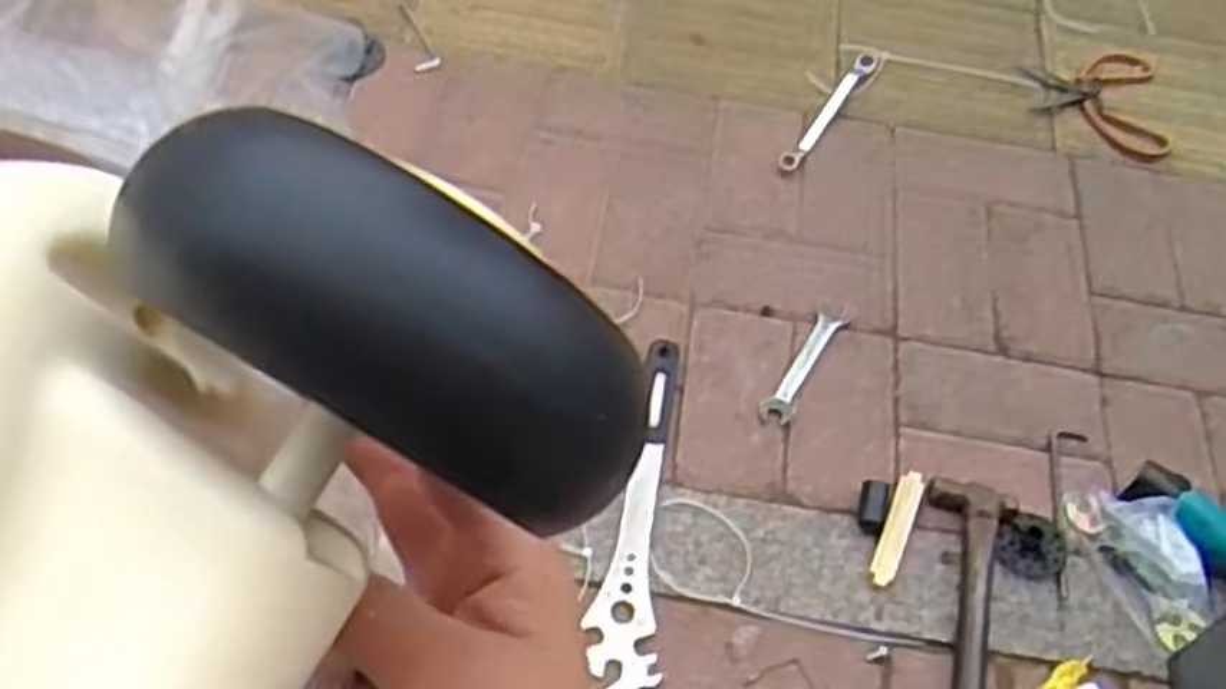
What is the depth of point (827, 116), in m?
1.187
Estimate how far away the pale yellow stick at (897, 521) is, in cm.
94.9
